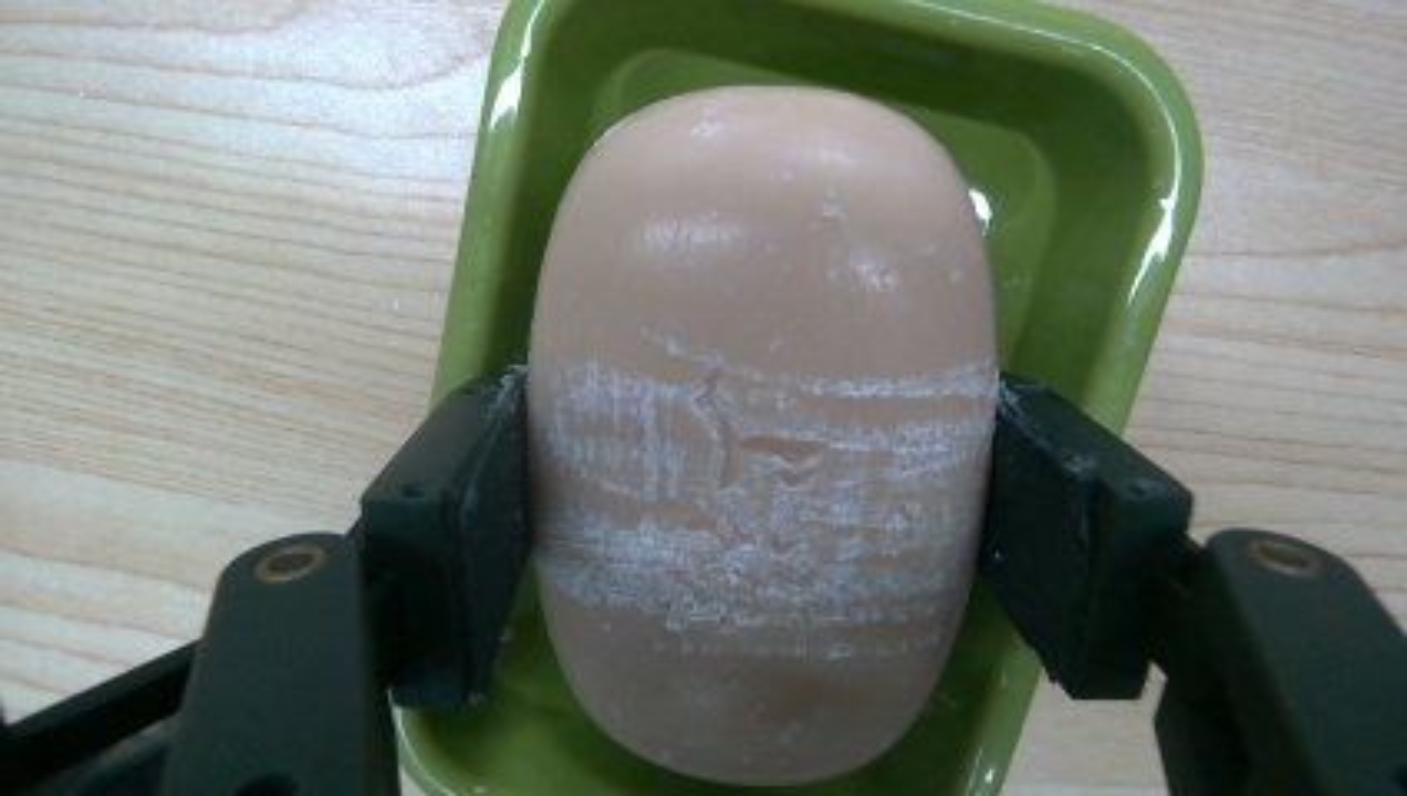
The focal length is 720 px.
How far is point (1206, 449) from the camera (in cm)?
13.1
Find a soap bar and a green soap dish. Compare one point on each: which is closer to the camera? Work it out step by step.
Soap bar: pixel (764, 349), depth ≈ 7.0 cm
Green soap dish: pixel (1046, 97), depth ≈ 10.0 cm
Comparison: 7.0 < 10.0
Closer to the camera: soap bar
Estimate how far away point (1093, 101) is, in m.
0.10
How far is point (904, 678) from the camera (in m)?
0.08
